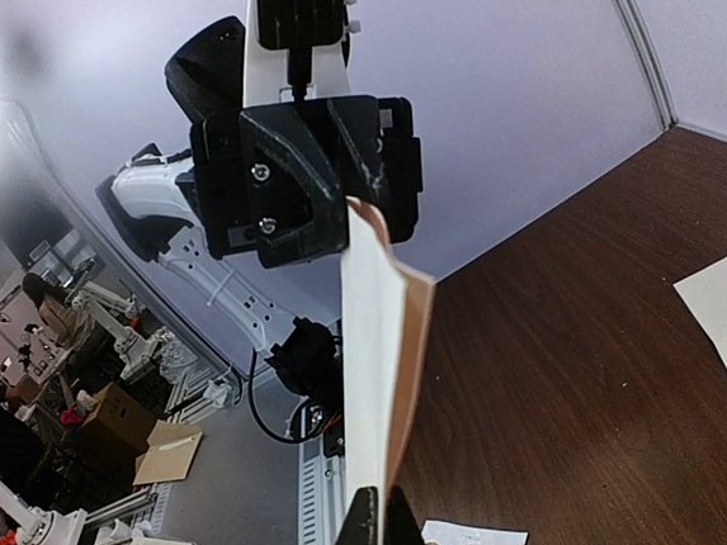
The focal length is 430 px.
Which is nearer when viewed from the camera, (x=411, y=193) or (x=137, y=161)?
(x=411, y=193)

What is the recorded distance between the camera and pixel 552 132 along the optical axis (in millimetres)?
673

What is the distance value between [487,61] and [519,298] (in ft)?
1.239

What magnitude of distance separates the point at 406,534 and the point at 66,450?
3.496 m

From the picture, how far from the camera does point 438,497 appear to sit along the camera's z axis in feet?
1.343

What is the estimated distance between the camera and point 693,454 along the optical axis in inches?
10.74

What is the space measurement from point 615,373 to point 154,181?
0.502m

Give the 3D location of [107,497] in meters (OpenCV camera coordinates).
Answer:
(-1.813, 1.576, 2.373)

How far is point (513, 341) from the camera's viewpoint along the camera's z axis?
1.699 ft

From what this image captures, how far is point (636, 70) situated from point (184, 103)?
0.774 metres

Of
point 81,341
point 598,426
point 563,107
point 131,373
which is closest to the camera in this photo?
point 598,426

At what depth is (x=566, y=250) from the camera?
0.580 m

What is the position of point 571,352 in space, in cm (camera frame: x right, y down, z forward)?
(23.7, 9.2, 44.6)

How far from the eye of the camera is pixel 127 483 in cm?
244.5

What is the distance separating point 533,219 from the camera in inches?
29.22

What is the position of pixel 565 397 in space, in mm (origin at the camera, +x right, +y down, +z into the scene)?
(213, 132, 409)

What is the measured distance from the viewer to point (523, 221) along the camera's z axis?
29.19 inches

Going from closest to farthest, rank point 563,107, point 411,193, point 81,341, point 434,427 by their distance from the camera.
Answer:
point 411,193 → point 434,427 → point 563,107 → point 81,341

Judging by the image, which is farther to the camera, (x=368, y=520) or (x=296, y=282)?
(x=296, y=282)

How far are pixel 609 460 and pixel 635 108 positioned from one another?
656mm

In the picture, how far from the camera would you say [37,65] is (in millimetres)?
530

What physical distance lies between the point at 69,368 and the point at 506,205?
355.5 centimetres

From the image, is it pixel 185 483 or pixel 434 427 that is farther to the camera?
pixel 185 483
